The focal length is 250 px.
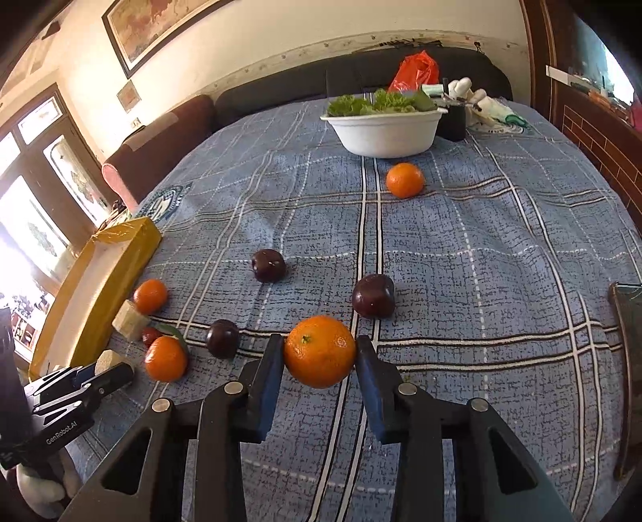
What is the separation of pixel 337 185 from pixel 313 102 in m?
0.423

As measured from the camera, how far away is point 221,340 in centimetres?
14.8

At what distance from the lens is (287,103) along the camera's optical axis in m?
1.203

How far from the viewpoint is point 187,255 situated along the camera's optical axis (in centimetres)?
25.2

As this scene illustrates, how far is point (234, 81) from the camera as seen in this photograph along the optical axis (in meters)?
1.295

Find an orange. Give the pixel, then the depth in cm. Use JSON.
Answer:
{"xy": [320, 350], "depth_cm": 9.8}

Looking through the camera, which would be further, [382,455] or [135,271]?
[135,271]

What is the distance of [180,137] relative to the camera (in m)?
1.236

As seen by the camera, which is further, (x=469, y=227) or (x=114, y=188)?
(x=114, y=188)

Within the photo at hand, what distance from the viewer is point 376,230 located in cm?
19.5

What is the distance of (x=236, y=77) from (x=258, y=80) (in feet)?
0.855

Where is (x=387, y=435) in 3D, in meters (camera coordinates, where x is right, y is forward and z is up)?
(0.021, 0.061, -0.047)

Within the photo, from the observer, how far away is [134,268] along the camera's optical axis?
258mm

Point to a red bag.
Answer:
[415, 70]

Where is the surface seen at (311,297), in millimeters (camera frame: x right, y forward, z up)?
(-4, 172, -14)

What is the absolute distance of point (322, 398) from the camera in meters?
0.130

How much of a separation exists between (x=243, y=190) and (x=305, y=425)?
28.6cm

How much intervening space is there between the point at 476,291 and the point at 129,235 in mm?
467

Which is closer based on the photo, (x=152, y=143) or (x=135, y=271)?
(x=135, y=271)
